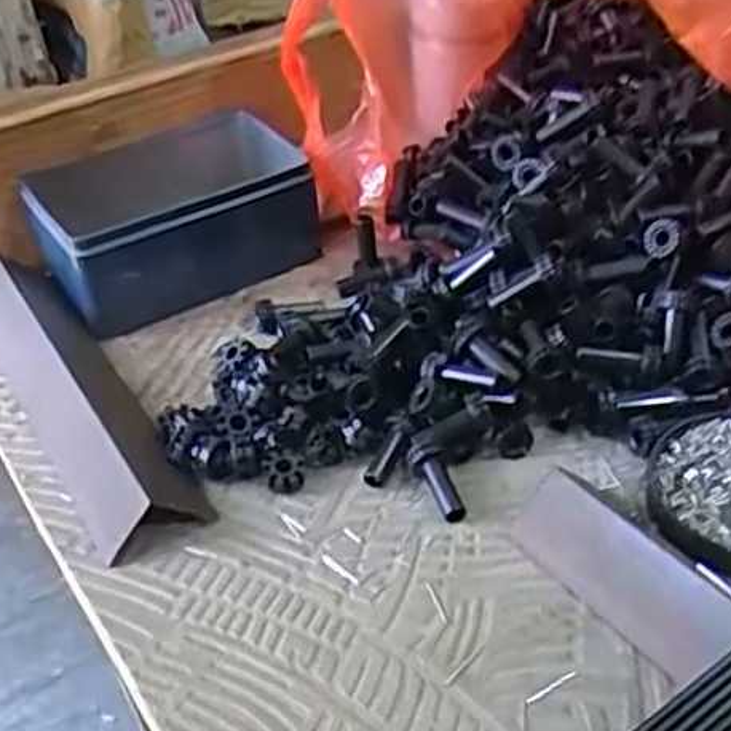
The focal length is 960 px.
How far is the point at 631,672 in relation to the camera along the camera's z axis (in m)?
0.34

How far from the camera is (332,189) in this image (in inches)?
22.78

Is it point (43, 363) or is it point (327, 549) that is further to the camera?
point (43, 363)

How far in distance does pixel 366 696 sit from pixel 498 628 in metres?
0.06

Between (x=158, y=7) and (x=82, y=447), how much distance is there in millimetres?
2270

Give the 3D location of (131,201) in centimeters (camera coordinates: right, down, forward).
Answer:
(-14.3, -9.9, 59.9)

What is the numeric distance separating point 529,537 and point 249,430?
0.14 meters

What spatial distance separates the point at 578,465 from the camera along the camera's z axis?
42.3 centimetres

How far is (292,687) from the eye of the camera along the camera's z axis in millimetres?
342

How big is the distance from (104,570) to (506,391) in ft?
0.62

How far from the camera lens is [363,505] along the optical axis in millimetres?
412

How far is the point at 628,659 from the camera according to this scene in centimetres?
33.8

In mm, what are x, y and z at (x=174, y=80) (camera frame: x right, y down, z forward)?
(-112, -167, 583)

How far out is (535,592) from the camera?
0.37 metres

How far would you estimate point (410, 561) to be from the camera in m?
0.39

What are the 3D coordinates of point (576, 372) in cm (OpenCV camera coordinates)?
(9.7, 0.3, 43.6)

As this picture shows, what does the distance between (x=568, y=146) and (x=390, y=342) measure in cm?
15.6

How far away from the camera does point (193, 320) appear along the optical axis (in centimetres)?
53.7

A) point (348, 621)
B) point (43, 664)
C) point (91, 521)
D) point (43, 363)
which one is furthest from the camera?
point (43, 664)

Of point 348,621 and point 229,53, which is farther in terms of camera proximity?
point 229,53

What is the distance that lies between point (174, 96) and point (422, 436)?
0.944 feet

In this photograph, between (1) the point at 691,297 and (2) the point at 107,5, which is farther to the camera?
(2) the point at 107,5

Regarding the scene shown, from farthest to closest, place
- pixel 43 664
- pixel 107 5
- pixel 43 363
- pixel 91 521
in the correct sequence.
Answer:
pixel 107 5 → pixel 43 664 → pixel 43 363 → pixel 91 521
